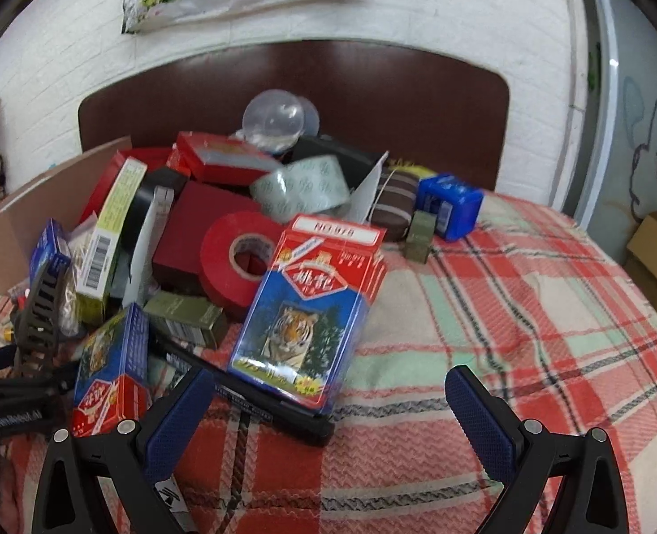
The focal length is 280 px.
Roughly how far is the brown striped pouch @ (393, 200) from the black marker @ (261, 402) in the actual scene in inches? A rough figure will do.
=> 9 inches
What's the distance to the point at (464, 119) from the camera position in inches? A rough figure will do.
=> 15 inches
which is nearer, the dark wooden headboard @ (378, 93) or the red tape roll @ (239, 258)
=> the red tape roll
